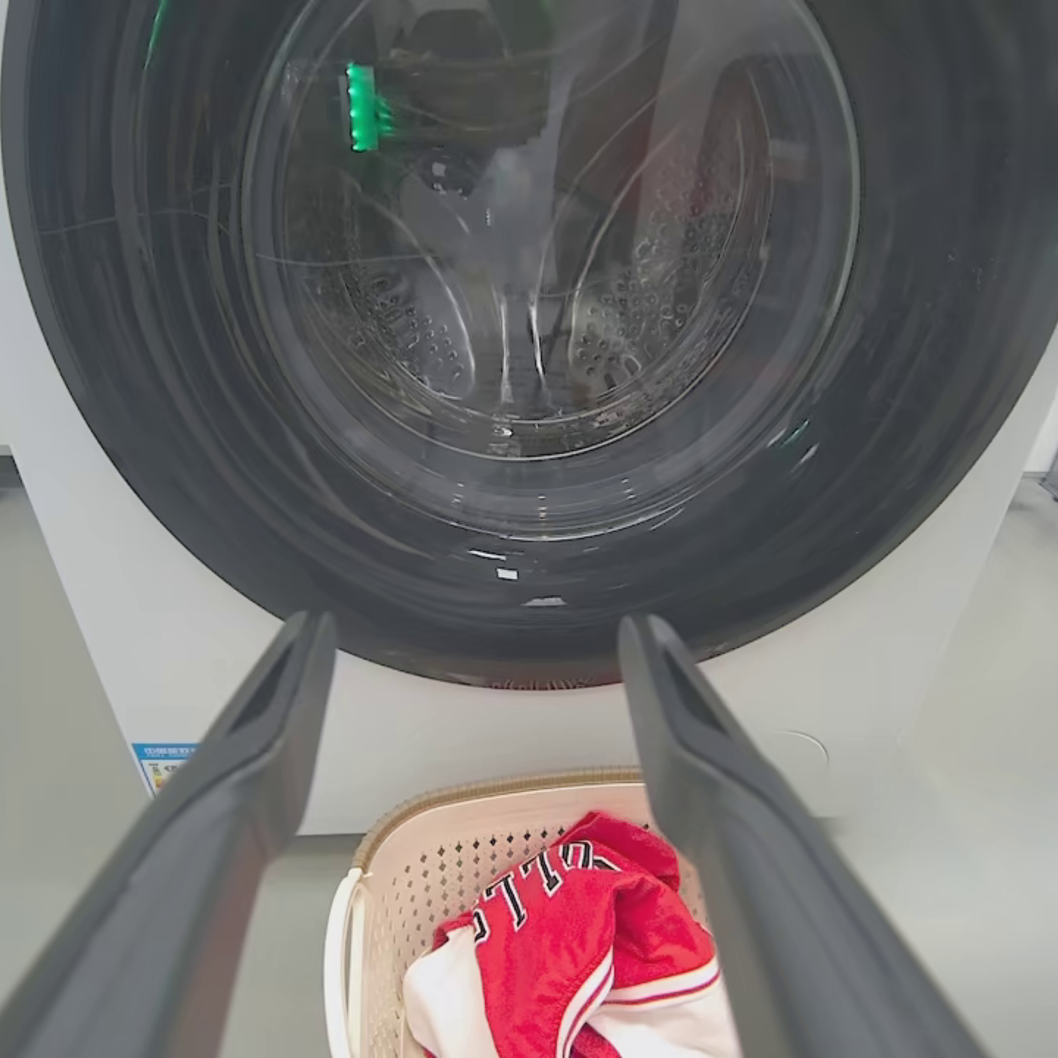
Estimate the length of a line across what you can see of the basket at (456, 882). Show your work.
True size: about 20.4 cm
Edges: (326, 1011), (568, 773)
Size in the image = sqrt((568 - 326)^2 + (1011 - 773)^2) = 339 px
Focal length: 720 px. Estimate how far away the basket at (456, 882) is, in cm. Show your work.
Depth = focal length * true size / size in the image = 720 * 20.4 / 339 = 43.3 cm
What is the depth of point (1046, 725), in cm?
72.7
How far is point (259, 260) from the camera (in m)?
0.353
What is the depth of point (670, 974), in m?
0.408
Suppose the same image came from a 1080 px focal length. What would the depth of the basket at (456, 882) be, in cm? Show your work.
Depth = focal length * true size / size in the image = 1080 * 20.4 / 339 = 65.0 cm
